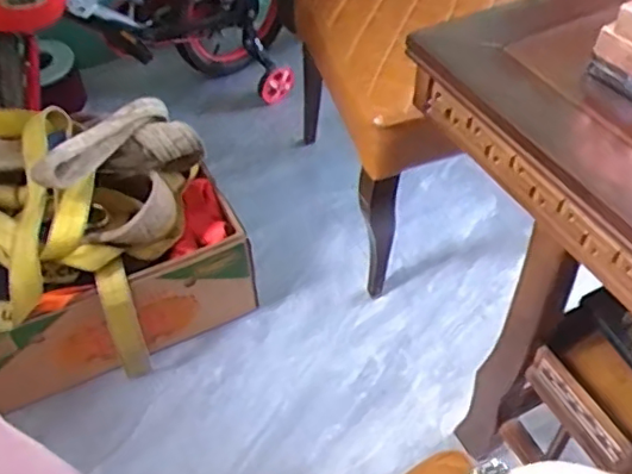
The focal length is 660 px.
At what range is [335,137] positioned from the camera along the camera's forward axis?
1.70m

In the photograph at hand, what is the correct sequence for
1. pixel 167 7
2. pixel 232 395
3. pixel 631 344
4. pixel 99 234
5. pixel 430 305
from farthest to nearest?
pixel 167 7 > pixel 430 305 > pixel 232 395 > pixel 99 234 > pixel 631 344

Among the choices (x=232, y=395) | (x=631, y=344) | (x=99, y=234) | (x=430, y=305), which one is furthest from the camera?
(x=430, y=305)

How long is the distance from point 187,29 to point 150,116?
730 mm

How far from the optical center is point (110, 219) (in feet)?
3.75

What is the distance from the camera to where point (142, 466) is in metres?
1.10

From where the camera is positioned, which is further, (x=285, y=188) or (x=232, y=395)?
(x=285, y=188)

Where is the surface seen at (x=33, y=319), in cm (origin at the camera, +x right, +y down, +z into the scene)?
(-46.2, 13.6, 106.9)

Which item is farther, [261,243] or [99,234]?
[261,243]

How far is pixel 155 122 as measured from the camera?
3.678ft

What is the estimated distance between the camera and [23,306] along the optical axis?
1058mm

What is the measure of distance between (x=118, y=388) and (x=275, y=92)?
92.1 cm

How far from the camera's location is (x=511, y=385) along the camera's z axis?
920mm

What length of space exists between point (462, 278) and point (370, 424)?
38.7 centimetres

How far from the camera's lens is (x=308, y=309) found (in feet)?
4.38

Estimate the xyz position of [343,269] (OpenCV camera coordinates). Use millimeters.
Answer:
(58, 70, 1420)

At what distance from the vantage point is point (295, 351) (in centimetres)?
127.1

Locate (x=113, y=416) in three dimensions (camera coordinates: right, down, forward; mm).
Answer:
(-367, 325, 1187)

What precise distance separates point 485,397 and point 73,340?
72.4 cm

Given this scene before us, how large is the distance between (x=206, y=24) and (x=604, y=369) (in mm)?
1375

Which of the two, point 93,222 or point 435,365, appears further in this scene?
point 435,365

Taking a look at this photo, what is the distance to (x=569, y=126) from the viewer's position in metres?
0.64

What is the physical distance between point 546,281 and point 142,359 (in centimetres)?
76.6
